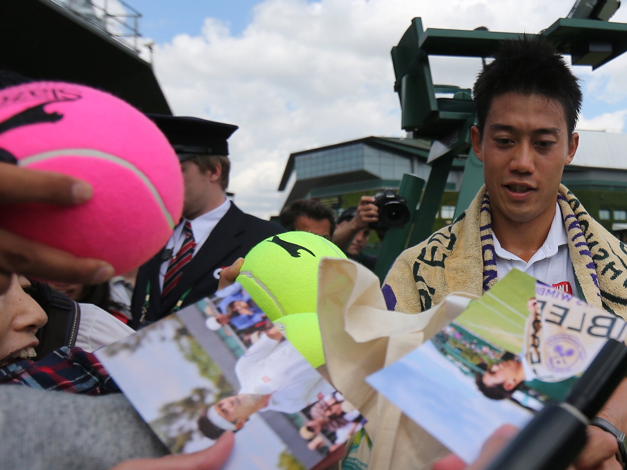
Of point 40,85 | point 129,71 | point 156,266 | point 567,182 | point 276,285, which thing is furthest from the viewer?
point 567,182

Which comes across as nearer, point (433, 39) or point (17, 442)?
point (17, 442)

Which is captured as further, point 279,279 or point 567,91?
point 567,91

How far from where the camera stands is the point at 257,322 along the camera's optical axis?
0.80 m

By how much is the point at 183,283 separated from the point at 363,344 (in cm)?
208

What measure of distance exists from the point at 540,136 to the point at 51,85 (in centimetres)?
161

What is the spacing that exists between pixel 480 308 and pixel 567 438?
21 cm

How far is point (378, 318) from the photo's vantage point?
0.87m

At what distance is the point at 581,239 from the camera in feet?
5.81

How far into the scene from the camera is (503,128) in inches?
71.1

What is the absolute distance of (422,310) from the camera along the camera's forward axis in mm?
1745

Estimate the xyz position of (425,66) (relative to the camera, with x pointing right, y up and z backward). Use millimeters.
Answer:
(889, 1347, -3879)

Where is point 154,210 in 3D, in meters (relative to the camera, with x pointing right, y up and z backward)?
(-0.25, 0.04, -0.76)

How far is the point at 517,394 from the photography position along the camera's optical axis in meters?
0.66

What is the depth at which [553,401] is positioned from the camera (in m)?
0.66

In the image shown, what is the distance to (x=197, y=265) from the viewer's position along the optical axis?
278 cm

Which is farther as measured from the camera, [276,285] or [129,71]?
[129,71]

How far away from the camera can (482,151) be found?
1970 millimetres

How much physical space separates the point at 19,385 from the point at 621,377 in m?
0.87

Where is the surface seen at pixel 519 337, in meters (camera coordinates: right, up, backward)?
(0.30, -0.15, -0.72)

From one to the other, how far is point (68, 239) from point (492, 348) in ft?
2.05

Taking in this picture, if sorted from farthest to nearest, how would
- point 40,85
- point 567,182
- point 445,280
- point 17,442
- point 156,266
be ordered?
point 567,182, point 156,266, point 445,280, point 40,85, point 17,442

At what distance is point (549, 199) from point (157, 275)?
2241 mm
